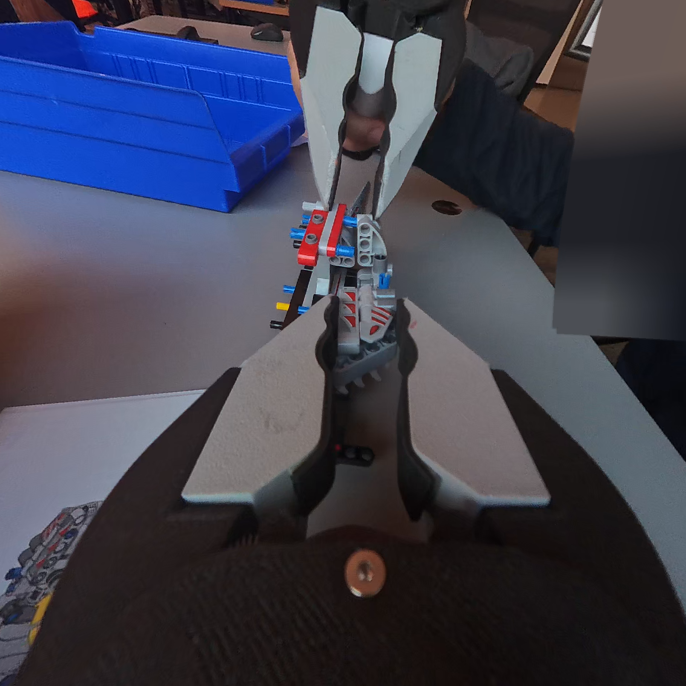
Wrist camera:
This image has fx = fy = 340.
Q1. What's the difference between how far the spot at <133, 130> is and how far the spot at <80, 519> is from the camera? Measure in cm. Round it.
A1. 14 centimetres

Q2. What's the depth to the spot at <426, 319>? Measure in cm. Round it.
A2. 11 centimetres

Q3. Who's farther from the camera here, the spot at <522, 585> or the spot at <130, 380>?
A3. the spot at <130, 380>

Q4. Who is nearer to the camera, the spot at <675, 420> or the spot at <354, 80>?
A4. the spot at <354, 80>

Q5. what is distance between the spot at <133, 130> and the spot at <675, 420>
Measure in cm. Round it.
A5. 48 centimetres

